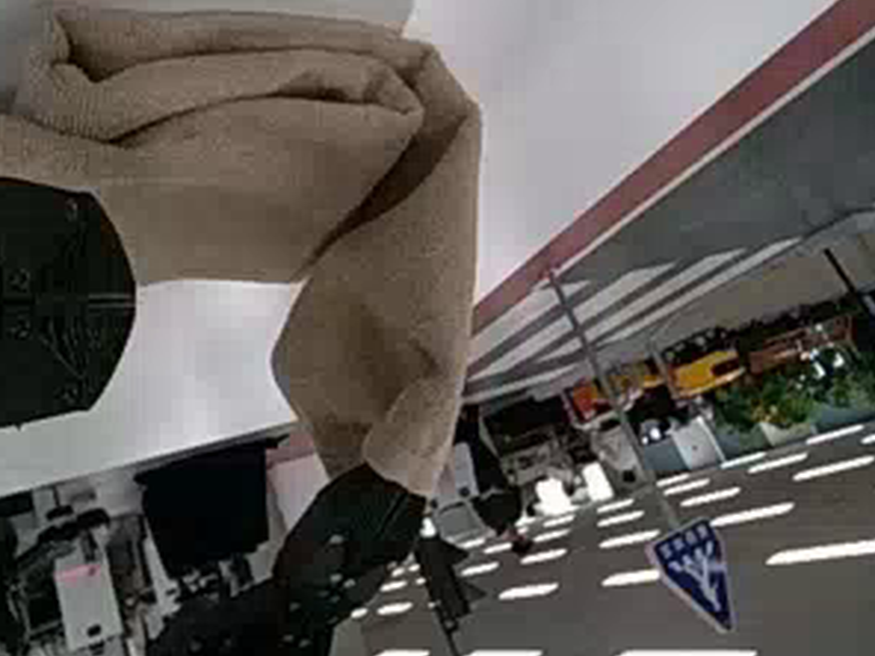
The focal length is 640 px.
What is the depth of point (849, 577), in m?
4.805
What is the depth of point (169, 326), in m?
0.512
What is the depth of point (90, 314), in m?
0.175
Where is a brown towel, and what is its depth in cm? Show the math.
Pixel: (264, 134)
Endpoints: (44, 23), (469, 324)
Apparent span = sqrt((469 - 44)**2 + (324 - 23)**2) = 521 px
True span ~ 23.1 cm
Distance from the camera = focal length * true span / apparent span = 640 * 23.1 / 521 = 28.4 cm
